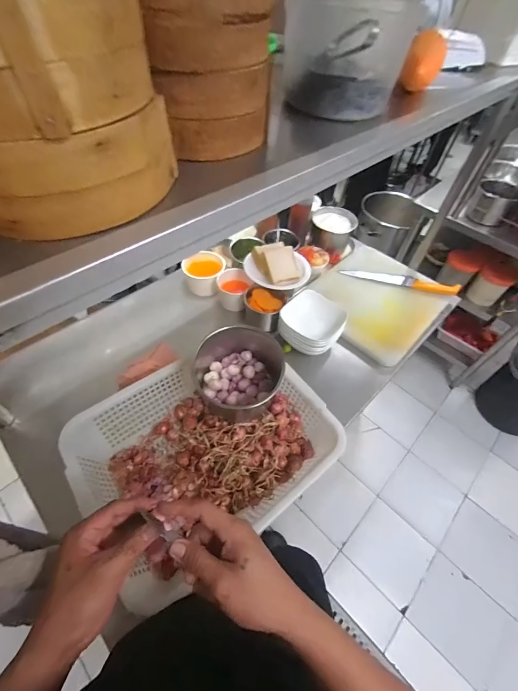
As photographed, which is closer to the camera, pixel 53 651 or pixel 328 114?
pixel 53 651

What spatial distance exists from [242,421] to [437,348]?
1.588 meters

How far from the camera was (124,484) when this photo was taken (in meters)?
0.603

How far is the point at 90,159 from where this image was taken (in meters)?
0.176

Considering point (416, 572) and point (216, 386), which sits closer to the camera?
point (216, 386)

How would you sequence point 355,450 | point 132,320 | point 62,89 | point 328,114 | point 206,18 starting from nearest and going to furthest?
point 62,89 → point 206,18 → point 328,114 → point 132,320 → point 355,450

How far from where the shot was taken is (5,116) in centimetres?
15.1

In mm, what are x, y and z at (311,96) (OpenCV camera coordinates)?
(58, -277, 347)

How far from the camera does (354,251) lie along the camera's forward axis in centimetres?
110.2

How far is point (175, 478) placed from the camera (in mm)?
604

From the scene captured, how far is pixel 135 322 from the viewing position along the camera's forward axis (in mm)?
912

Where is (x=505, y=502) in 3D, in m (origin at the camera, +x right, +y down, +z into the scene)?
(1.152, 0.731, 1.459)

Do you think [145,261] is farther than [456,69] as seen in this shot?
No

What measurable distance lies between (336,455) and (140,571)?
14.30 inches

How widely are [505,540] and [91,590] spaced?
68.46 inches

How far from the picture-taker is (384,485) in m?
1.508

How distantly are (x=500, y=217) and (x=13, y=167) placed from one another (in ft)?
5.051

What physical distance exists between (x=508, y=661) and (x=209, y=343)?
5.110 feet

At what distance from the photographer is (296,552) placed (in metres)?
0.640

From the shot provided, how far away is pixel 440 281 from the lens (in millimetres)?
1484

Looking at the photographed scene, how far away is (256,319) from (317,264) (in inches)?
11.43

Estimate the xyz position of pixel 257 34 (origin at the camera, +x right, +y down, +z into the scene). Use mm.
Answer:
(-1, -228, 229)

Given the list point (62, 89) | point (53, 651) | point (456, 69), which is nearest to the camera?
point (62, 89)
